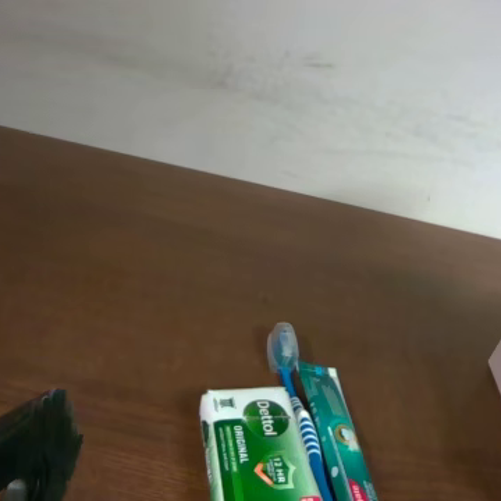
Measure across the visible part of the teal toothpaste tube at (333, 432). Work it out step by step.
True size ~ 2.2 cm
Edges: (320, 437), (353, 426)
Apparent size = sqrt((353 - 320)**2 + (437 - 426)**2) = 35 px
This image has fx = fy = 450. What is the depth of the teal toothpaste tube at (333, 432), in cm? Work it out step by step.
Depth = focal length * true size / apparent size = 450 * 2.2 / 35 = 28.3 cm
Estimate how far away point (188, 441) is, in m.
0.273
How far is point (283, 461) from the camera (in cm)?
24.2
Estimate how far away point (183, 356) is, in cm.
33.1
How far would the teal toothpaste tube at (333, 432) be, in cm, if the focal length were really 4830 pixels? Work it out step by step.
Depth = focal length * true size / apparent size = 4830 * 2.2 / 35 = 303.6 cm
